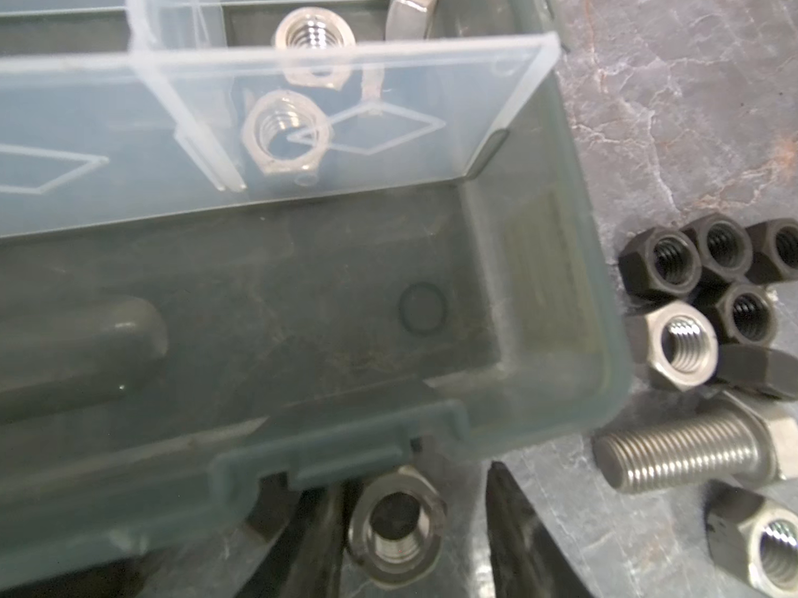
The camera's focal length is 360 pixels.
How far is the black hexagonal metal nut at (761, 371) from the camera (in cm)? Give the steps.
True size ≈ 1.3 cm
Edge pixels: (756, 393), (767, 347)
Size in the image = √((767 − 756)² + (393 − 347)²) = 47 px
Distance = focal length × true size / size in the image = 360 × 1.3 / 47 = 10.0 cm
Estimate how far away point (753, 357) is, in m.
0.11
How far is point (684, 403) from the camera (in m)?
0.12
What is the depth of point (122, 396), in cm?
9.4
